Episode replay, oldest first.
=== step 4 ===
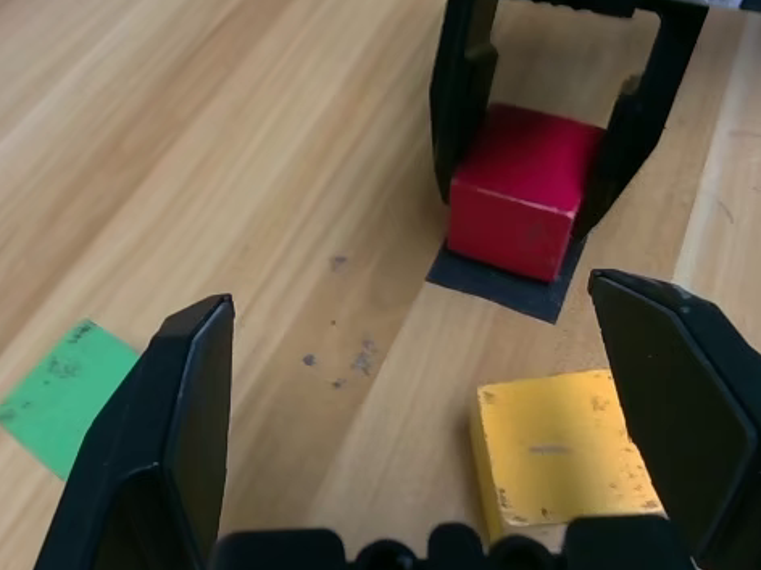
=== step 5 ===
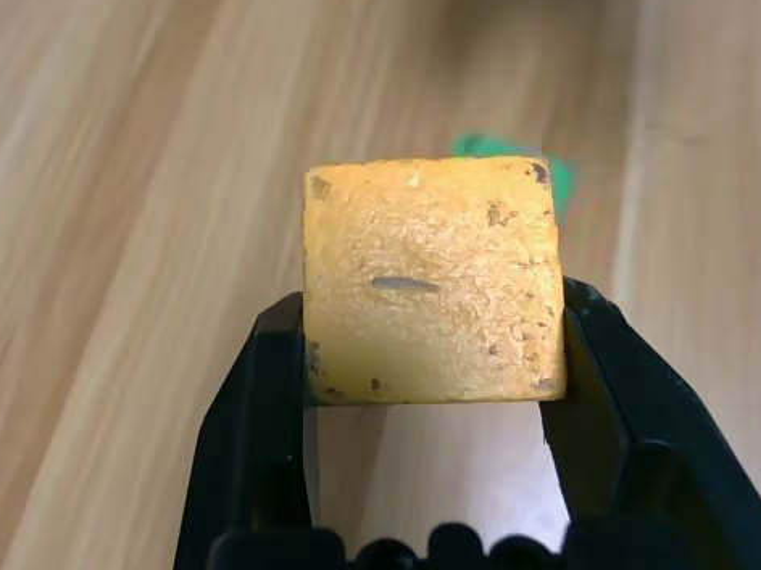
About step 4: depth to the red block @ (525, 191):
21cm.
